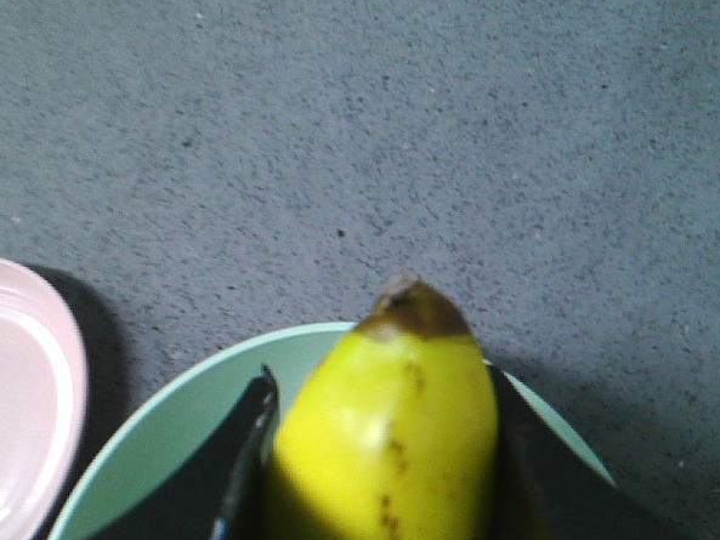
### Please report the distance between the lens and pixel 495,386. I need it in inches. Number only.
3.9

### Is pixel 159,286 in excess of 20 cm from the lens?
yes

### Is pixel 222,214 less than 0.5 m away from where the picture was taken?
yes

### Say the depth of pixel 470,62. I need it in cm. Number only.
38.5

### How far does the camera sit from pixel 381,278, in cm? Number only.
32.8

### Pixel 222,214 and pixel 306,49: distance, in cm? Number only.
13.8

